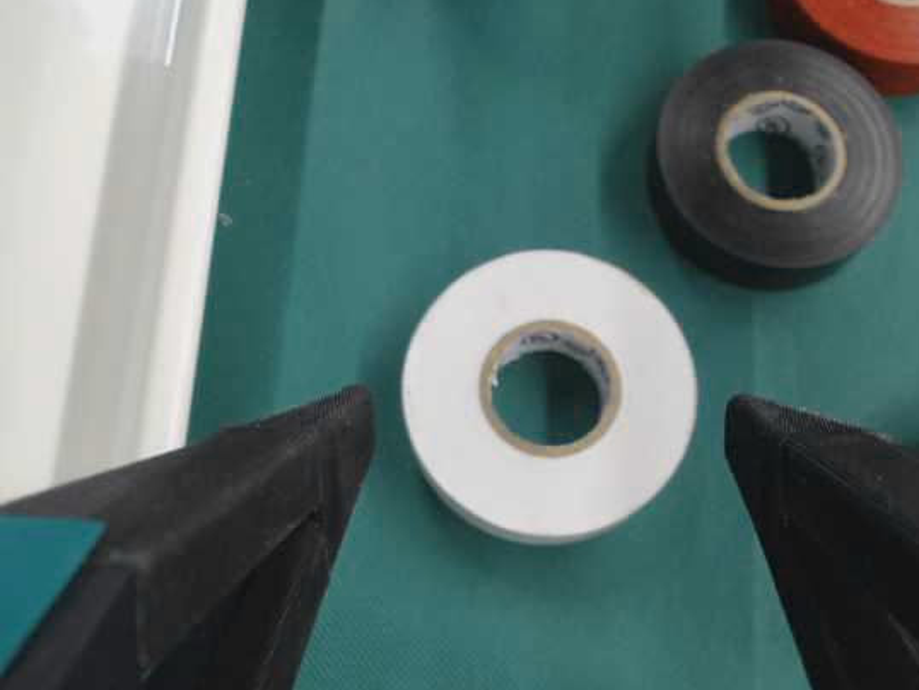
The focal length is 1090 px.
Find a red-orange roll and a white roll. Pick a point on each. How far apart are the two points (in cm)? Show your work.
Red-orange roll: at (909, 43), depth: about 31.5 cm
White roll: at (571, 304), depth: about 28.3 cm
Offset in the image plane: about 12.6 cm
Depth offset = 31.5 - 28.3 = 3.2 cm
Distance = sqrt(offset in the image plane^2 + depth offset^2) = sqrt(12.6^2 + 3.2^2) = 13.0 cm
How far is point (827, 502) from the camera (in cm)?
13.3
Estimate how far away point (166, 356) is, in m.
0.248
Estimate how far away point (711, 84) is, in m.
0.305
